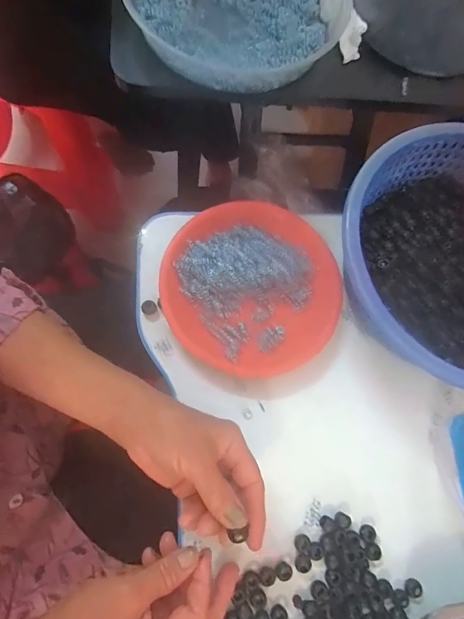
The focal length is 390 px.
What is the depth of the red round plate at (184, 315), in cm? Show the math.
Edge pixels: (158, 290), (342, 290)
Actual span ≈ 20.3 cm
Span in pixels = 342 - 158 = 184 px
Depth = focal length * actual span / span in pixels = 390 * 20.3 / 184 = 43.0 cm
